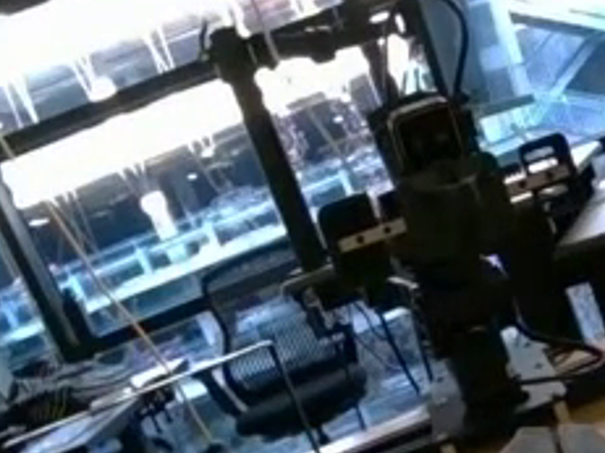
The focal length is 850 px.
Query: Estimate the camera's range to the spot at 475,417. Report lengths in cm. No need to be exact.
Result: about 73 cm
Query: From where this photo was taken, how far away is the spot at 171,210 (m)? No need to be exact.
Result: about 3.36 m
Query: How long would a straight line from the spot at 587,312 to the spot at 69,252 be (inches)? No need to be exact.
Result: about 101 in
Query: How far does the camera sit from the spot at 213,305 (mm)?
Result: about 3336 mm
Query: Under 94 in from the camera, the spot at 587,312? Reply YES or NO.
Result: YES
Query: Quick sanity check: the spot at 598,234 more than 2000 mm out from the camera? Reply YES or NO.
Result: NO
